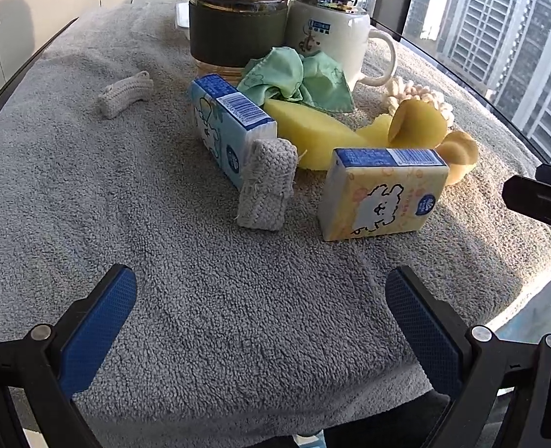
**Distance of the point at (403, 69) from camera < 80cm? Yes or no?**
Yes.

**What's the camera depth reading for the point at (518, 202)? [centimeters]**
12.3cm.

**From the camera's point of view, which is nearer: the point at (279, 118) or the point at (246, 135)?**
The point at (246, 135).

